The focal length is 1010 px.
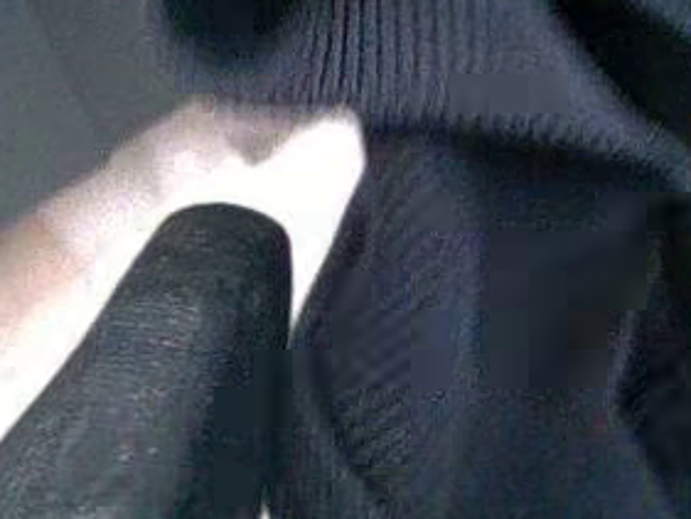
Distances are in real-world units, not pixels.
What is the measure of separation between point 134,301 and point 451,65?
0.101 ft

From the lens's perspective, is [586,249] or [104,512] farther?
[586,249]

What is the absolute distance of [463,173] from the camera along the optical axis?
0.279 ft

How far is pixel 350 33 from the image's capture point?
80 mm

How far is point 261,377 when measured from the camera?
0.081 meters

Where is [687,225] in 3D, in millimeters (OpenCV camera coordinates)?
(33, -3, 92)

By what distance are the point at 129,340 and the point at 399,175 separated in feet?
0.090

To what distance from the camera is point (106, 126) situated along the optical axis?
0.842 m

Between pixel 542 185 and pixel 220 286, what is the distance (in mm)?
30

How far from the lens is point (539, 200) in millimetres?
88

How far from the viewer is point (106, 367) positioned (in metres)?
0.070

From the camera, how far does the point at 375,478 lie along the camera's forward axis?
8.4cm

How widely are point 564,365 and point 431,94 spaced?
0.119ft

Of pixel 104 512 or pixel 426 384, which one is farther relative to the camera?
pixel 426 384

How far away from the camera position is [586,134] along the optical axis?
0.081 m

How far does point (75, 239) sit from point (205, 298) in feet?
3.458

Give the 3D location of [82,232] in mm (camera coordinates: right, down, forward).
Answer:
(-283, -31, 1099)

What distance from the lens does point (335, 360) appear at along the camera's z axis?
8.6cm

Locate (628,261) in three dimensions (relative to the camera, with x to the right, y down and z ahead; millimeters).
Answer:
(28, 0, 96)
